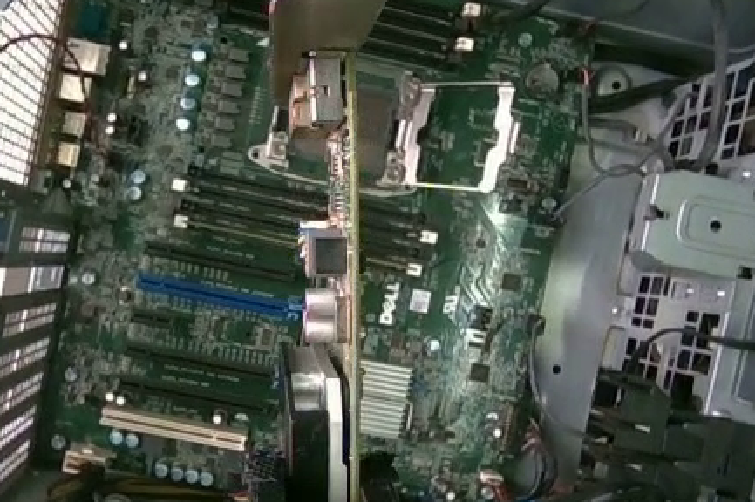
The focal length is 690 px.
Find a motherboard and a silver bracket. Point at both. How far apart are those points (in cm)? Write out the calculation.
Motherboard: pixel (185, 178), depth ~ 40.8 cm
Silver bracket: pixel (700, 223), depth ~ 34.5 cm
Difference across the image ~ 27.1 cm
Depth difference = 40.8 - 34.5 = 6.3 cm
Distance = sqrt(difference across the image**2 + depth difference**2) = sqrt(27.1**2 + 6.3**2) = 27.8 cm
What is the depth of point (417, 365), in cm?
42.0
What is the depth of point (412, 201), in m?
0.416
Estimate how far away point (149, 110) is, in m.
0.408
